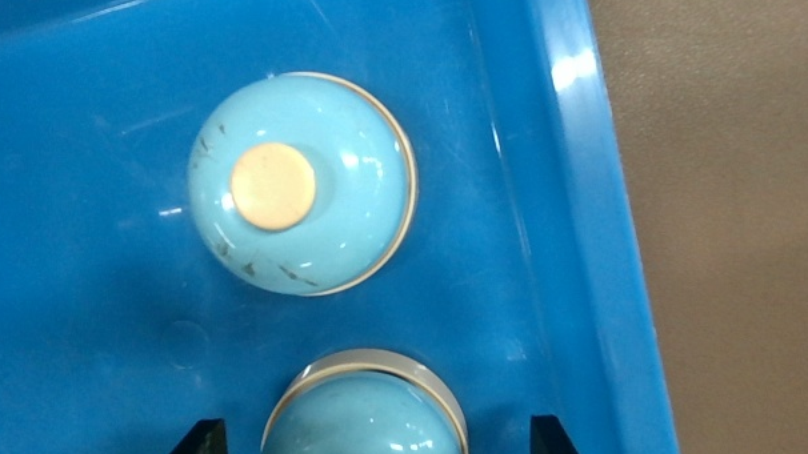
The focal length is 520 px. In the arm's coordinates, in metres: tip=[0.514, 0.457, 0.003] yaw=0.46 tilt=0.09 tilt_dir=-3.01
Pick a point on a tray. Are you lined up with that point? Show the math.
Tray: at (570, 65)
Where the gripper would land: (378, 426)
Error right in the image ≈ 0.051 m
Error up in the image ≈ 0.104 m
Image right, in the arm's axes = (cos(yaw), sin(yaw)) = (cos(0.46), sin(0.46)) = (0.896, 0.444)
Image up, in the arm's axes = (-sin(yaw), cos(yaw)) = (-0.444, 0.896)
Move = error right × image right + error up × image up = 0.051 × (0.896, 0.444) + 0.104 × (-0.444, 0.896) = (0.000, 0.116) m
Target = tip + move = (0.514, 0.457) + (0.000, 0.116) = (0.514, 0.573) m
Distance to move = √(0.000² + 0.116²) = 0.116 m
Lined up (within 0.02 m)? 0.116 ≥ 0.02, so no
